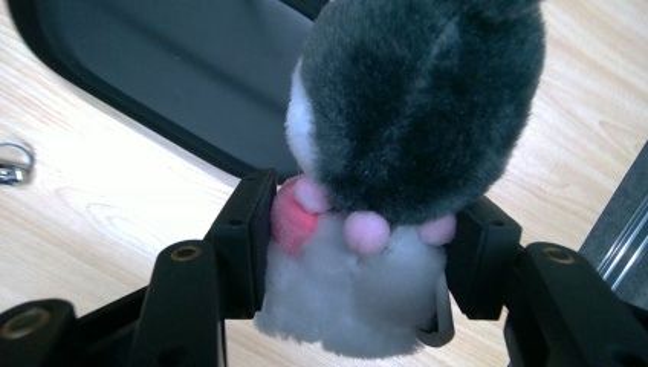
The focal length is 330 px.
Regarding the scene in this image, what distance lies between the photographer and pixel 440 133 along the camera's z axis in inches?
2.73

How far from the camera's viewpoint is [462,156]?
0.234 ft

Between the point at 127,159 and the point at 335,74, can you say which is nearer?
the point at 335,74

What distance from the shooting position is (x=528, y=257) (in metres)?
0.071

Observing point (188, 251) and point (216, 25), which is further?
point (216, 25)

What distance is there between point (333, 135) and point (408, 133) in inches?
0.63

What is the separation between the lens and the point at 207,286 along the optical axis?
6.0cm

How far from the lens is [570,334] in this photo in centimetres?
5.0

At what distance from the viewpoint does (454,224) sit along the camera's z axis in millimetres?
86

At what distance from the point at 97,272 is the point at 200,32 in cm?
22.7

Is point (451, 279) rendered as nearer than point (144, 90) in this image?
Yes

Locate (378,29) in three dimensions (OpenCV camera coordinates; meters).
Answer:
(0.010, -0.029, 0.062)

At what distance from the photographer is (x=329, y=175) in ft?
0.254

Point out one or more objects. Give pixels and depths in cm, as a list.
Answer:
- plush toy (398, 153): 7.2 cm

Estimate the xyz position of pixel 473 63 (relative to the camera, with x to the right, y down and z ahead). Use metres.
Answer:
(0.029, -0.023, 0.063)

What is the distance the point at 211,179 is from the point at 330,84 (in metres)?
0.240

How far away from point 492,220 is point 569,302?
24 millimetres

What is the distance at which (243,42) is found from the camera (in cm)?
27.6
